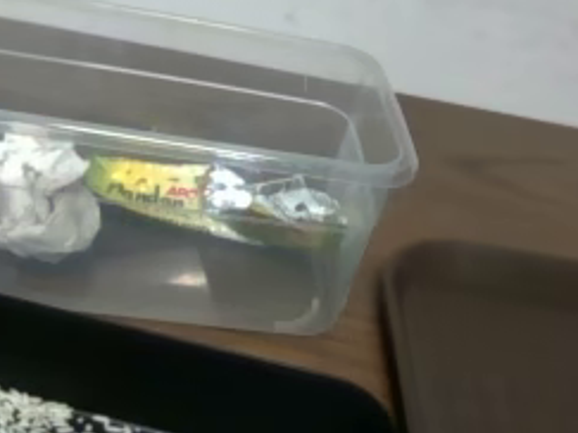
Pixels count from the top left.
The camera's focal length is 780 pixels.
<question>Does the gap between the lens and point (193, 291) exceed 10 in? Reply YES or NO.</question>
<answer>YES</answer>
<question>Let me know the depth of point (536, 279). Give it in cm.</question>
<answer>Approx. 43.4 cm</answer>
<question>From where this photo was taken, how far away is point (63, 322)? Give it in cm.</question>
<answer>Approx. 28.6 cm</answer>
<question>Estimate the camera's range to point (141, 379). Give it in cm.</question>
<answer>Approx. 29.1 cm</answer>
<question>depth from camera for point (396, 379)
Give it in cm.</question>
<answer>Approx. 34.8 cm</answer>
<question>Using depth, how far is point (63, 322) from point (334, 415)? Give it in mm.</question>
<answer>Approx. 106 mm</answer>
